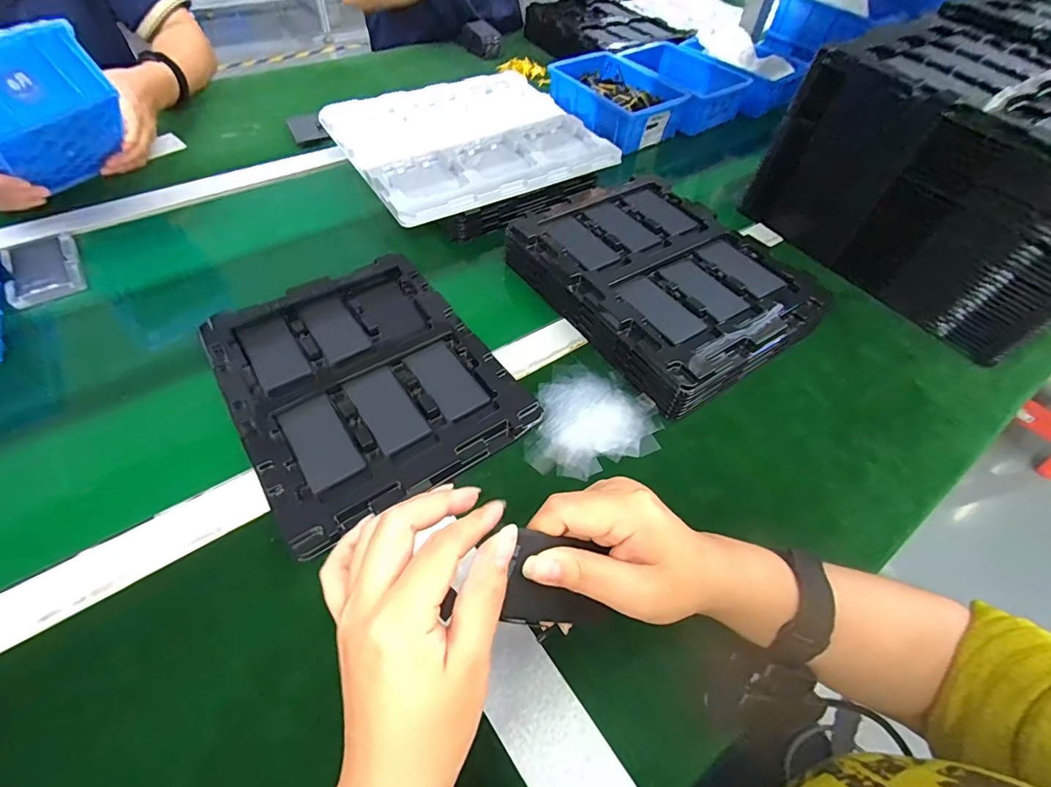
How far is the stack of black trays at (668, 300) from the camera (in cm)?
49.2
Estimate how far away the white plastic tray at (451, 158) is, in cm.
63.0
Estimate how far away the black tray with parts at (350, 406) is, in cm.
42.0
